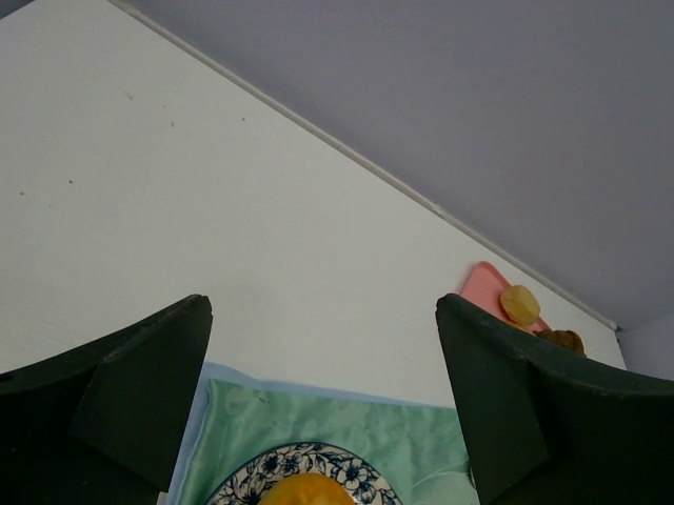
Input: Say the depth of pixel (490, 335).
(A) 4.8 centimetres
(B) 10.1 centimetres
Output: B
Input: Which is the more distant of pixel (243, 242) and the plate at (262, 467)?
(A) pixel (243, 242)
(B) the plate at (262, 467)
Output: A
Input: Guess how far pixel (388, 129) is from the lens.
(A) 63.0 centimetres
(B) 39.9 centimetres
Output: A
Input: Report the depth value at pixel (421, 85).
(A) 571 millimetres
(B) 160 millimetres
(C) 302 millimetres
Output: A
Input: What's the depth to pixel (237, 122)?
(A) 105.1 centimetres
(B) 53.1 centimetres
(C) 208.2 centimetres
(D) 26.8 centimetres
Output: B
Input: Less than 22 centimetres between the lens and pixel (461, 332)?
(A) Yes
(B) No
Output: A
